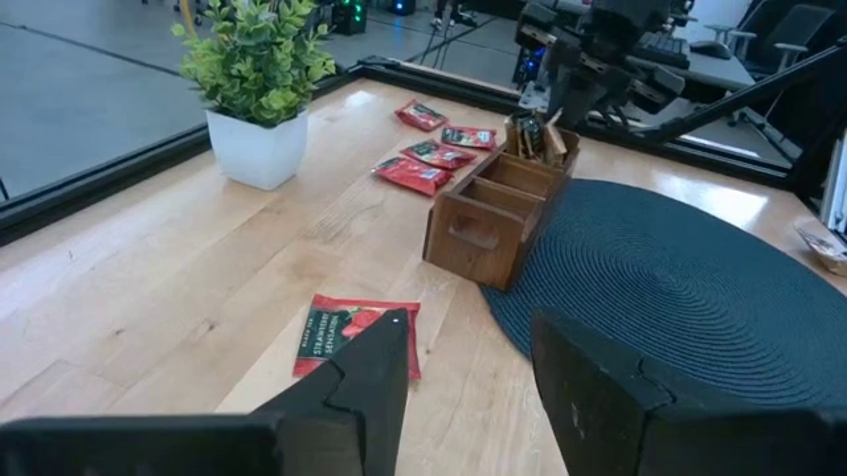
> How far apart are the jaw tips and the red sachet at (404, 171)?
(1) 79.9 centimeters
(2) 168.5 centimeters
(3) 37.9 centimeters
(3)
